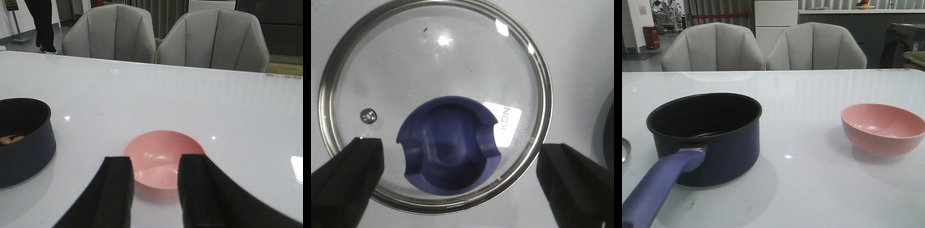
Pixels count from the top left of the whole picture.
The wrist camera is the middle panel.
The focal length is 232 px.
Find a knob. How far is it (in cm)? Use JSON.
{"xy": [448, 144], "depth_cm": 13.4}
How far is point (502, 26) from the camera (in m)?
0.17
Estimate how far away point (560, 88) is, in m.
0.20
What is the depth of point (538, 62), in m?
0.18
